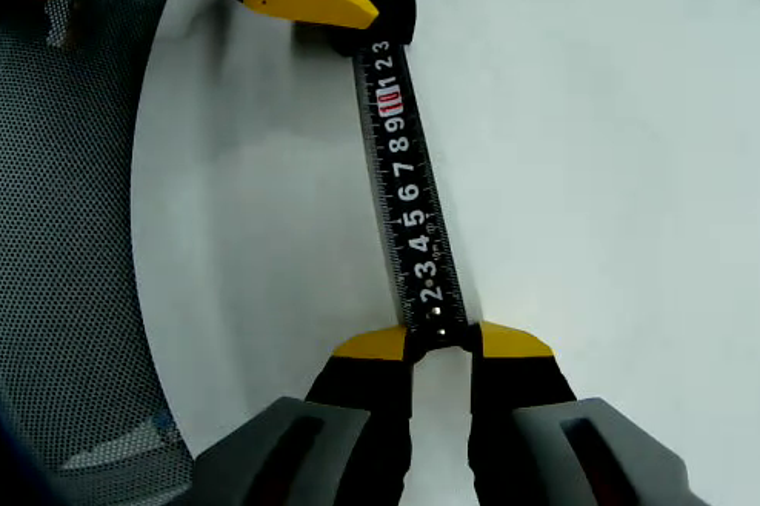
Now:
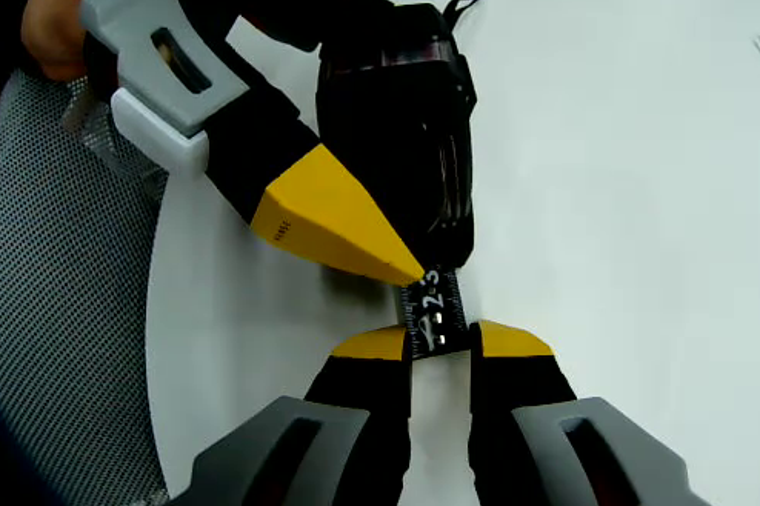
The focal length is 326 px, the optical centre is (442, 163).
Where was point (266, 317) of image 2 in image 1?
[244, 126]
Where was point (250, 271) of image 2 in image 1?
[229, 92]
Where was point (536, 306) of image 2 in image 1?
[482, 79]
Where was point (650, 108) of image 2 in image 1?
out of view
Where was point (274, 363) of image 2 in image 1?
[250, 167]
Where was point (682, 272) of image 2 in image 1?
[625, 69]
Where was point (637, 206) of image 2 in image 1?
[574, 11]
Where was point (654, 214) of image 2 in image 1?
[591, 19]
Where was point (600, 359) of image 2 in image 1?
[551, 131]
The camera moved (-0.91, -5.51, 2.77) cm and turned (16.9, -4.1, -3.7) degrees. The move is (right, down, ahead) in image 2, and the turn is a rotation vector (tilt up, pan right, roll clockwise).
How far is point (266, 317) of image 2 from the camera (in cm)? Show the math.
Same point in image 1: (244, 126)
Lens distortion: too large to triangulate
Depth ≈ 12.7 cm
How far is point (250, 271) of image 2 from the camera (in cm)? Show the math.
Same point in image 1: (229, 92)
Lens distortion: too large to triangulate
Depth ≈ 13.9 cm
